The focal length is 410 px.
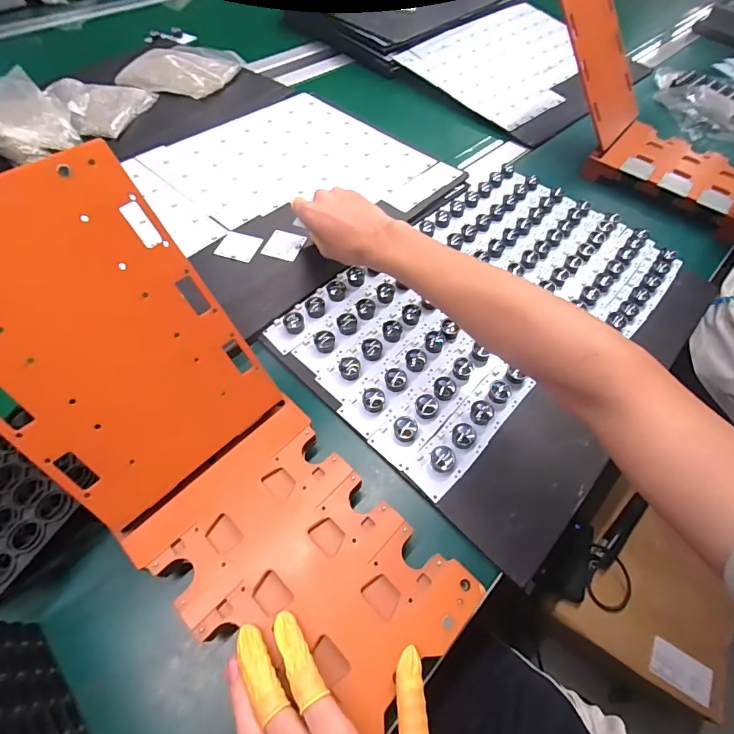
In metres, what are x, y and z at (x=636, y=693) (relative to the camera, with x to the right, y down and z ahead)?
(0.552, 0.666, 0.831)

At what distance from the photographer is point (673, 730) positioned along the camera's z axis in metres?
0.799

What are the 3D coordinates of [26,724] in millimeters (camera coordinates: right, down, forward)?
(-201, 211, 262)

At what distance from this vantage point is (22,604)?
1.131 feet

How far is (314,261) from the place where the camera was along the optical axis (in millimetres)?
517

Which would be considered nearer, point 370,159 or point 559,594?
point 370,159

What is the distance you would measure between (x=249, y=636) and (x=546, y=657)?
921mm

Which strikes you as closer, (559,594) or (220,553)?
(220,553)

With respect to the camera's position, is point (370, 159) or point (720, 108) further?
point (720, 108)

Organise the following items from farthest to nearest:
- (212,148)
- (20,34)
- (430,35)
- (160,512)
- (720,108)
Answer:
(20,34), (430,35), (720,108), (212,148), (160,512)

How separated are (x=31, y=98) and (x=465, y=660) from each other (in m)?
0.948

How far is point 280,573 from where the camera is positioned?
0.322 m

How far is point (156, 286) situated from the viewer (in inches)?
12.38

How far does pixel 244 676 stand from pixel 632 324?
0.514 m

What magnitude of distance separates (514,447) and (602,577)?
0.640m

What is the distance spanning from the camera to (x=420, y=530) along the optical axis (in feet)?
1.207

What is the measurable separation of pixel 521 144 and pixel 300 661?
77.4cm

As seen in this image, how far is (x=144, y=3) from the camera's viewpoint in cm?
102.2

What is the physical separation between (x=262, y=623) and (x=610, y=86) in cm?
82.6

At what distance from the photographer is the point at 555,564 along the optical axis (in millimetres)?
814

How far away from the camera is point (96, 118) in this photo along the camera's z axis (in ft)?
2.175

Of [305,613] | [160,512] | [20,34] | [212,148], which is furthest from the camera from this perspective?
[20,34]

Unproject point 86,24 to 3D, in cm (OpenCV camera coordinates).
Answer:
(-66.3, -81.6, 99.1)
